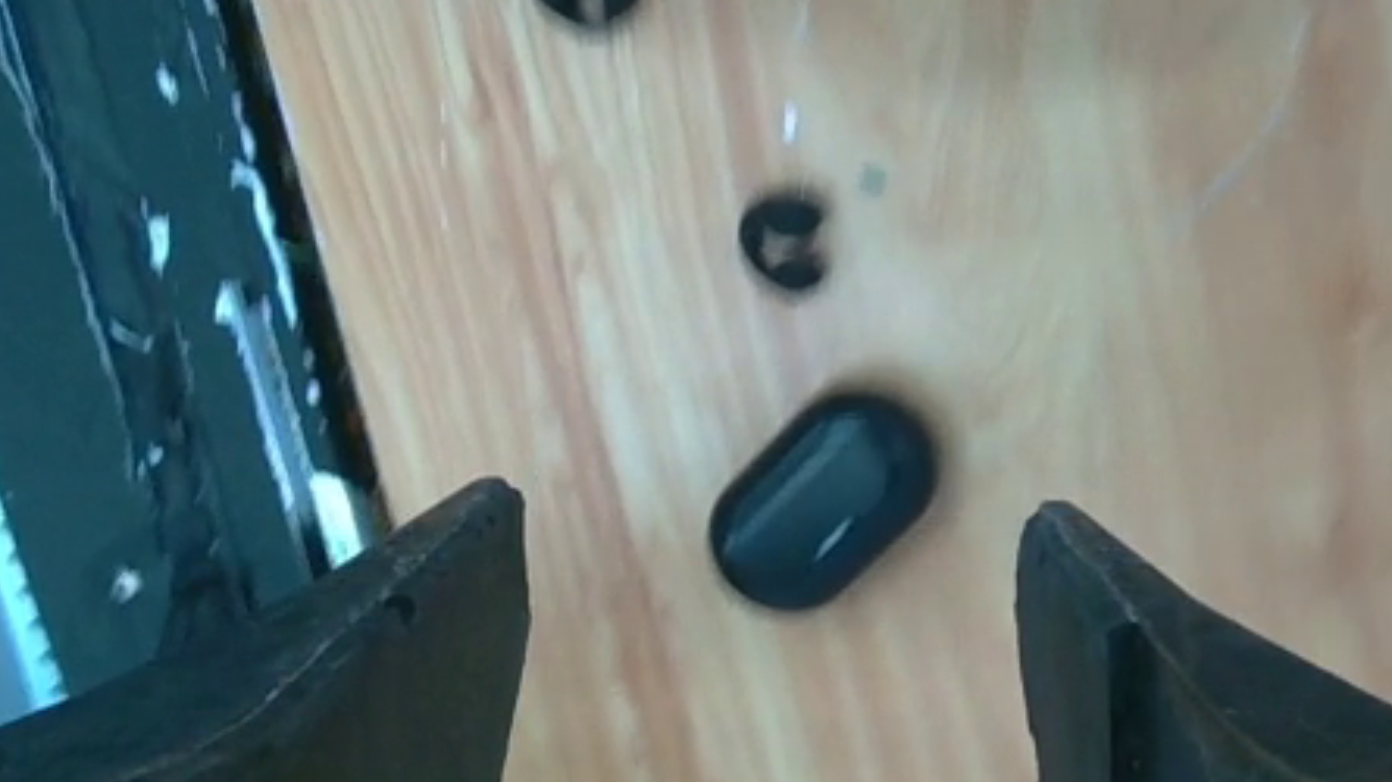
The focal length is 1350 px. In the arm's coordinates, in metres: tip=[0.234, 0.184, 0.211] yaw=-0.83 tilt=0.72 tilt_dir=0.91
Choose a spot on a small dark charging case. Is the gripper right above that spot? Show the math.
Small dark charging case: pixel (830, 492)
Going straight down, the gripper lands at: (920, 302)
Error right in the picture ≈ -0.019 m
Error up in the picture ≈ -0.043 m
Picture right, in the arm's axes = (cos(yaw), sin(yaw)) = (cos(-0.83), sin(-0.83)) = (0.675, -0.738)
Picture up, in the arm's axes = (-sin(yaw), cos(yaw)) = (0.738, 0.675)
Move = error right × picture right + error up × picture up = -0.019 × (0.675, -0.738) + (-0.043) × (0.738, 0.675) = (-0.045, -0.015) m
Goal = tip + move = (0.234, 0.184) + (-0.045, -0.015) = (0.189, 0.169) m
Distance to move = √((-0.045)² + (-0.015)²) = 0.047 m
Lined up (within 0.02 m)? 0.047 ≥ 0.02, so no
